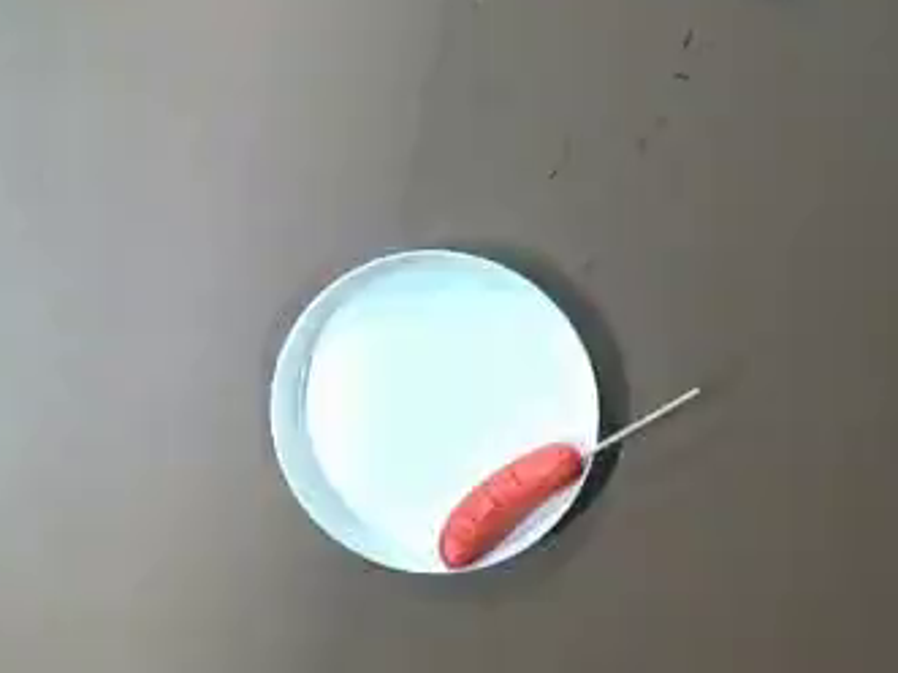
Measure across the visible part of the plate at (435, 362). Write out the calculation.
Physical span: about 18.2 cm
Edge pixels: (269, 411), (598, 411)
Apparent span = 598 - 269 = 329 px
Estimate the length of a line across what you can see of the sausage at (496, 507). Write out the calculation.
Physical span: about 9.3 cm
Edge pixels: (441, 553), (571, 446)
Apparent span = sqrt((571 - 441)^2 + (553 - 446)^2) = 168 px
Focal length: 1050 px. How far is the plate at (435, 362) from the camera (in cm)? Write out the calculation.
Distance = focal length * physical span / apparent span = 1050 * 18.2 / 329 = 58.1 cm
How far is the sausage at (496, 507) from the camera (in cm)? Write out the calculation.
Distance = focal length * physical span / apparent span = 1050 * 9.3 / 168 = 58.1 cm
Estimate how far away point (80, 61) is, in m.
0.58
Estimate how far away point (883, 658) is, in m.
0.61
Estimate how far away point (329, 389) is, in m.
0.60
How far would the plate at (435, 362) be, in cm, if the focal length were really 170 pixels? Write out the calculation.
Distance = focal length * physical span / apparent span = 170 * 18.2 / 329 = 9.4 cm
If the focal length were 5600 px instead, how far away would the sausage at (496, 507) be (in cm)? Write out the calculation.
Distance = focal length * physical span / apparent span = 5600 * 9.3 / 168 = 310.0 cm
